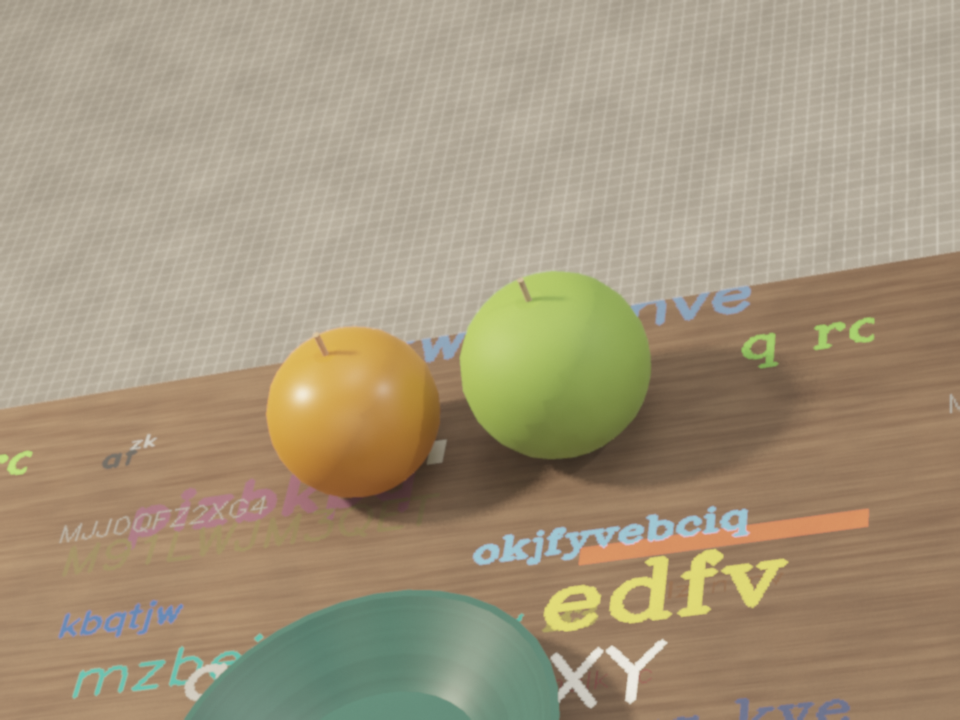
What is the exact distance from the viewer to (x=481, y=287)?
2242mm

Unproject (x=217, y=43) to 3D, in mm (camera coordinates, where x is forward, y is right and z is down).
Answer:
(2689, -268, -323)

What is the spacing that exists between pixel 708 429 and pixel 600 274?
120.7cm

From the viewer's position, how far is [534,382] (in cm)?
96.9

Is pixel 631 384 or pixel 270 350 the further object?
pixel 270 350

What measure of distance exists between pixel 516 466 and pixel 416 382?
0.052m

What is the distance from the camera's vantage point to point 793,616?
3.000ft

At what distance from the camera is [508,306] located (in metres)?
0.986

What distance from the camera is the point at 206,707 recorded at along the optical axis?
94.5 centimetres

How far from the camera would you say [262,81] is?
8.548 feet

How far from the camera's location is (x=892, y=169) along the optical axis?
7.152ft

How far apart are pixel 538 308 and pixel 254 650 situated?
0.536 feet

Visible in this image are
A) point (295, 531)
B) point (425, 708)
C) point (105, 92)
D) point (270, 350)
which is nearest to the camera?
point (425, 708)

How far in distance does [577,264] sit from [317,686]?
1.294 meters

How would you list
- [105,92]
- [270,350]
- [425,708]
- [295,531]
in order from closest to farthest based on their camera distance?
[425,708]
[295,531]
[270,350]
[105,92]

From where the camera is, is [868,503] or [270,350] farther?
[270,350]

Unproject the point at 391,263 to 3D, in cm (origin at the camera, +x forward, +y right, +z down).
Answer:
(231.0, -7.8, -8.5)

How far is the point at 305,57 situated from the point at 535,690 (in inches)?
69.71

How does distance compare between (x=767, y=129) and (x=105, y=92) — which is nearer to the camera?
(x=767, y=129)

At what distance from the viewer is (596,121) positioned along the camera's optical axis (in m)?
2.369

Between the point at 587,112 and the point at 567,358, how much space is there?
143.4cm

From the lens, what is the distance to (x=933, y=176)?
7.072ft

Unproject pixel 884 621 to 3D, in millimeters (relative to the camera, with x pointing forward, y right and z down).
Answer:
(899, 138, 89)
